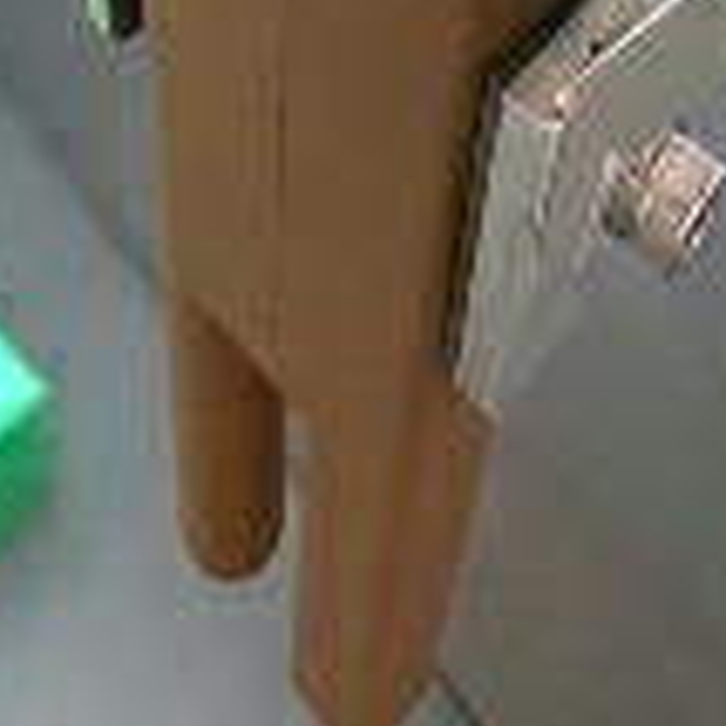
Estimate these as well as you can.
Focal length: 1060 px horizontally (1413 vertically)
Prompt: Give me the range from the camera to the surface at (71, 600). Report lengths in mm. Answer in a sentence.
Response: The estimated depth of the surface at (71, 600) from the camera is 450mm.

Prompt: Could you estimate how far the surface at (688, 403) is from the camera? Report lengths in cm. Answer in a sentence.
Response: Measured from the camera, the surface at (688, 403) is 39.3cm away.

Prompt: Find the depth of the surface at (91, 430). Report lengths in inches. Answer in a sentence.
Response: The surface at (91, 430) lies at roughly 19.3in from the camera.

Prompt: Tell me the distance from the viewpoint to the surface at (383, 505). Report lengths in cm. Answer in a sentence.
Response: Seen from the camera, the surface at (383, 505) lies at a depth of 16.2cm.

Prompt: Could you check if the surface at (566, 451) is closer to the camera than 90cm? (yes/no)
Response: Yes

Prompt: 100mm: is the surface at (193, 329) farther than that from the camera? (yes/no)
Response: Yes

